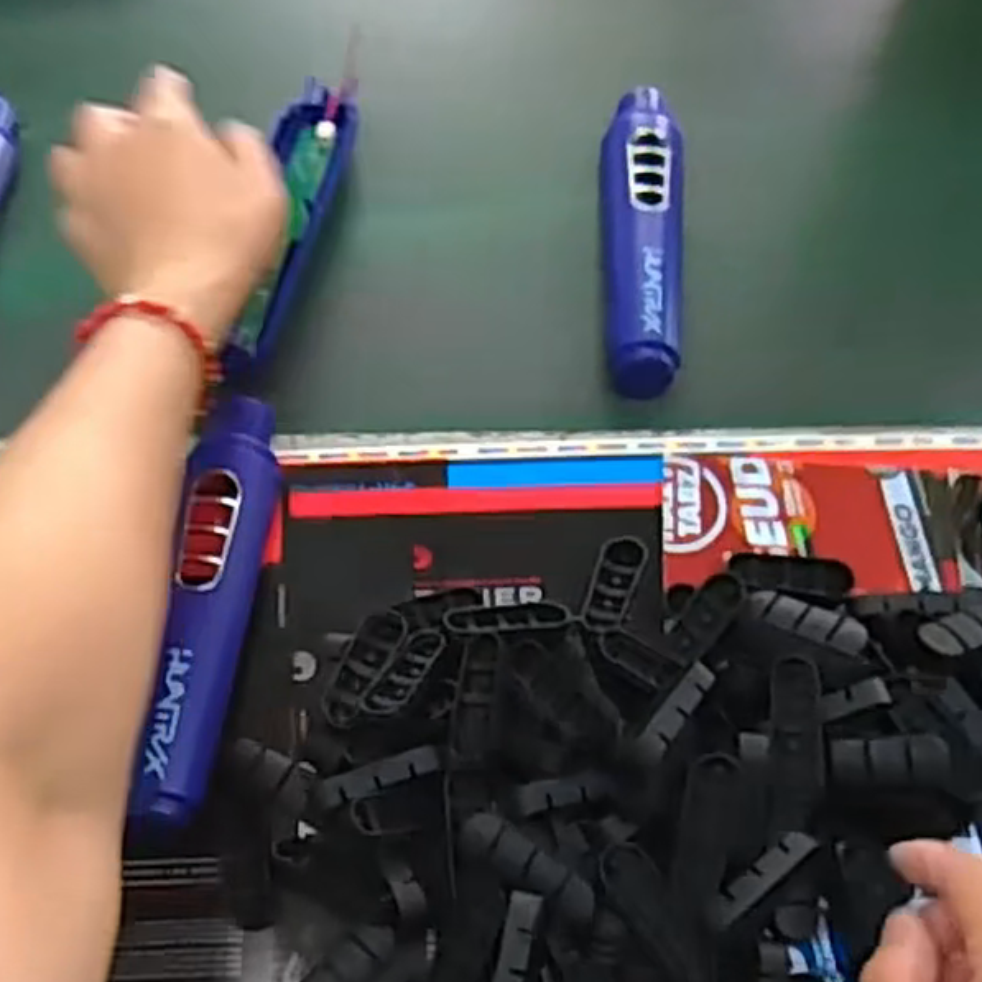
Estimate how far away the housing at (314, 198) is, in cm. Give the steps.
Endpoints: (312, 88), (254, 376)
Actual size ≈ 13.5 cm
Size in the image = √((312 − 254)² + (376 − 88)²) = 294 px
Focal length ≈ 1120 px
Distance from the camera = focal length × actual size ÷ size in the image = 1120 × 13.5 ÷ 294 = 51.4 cm
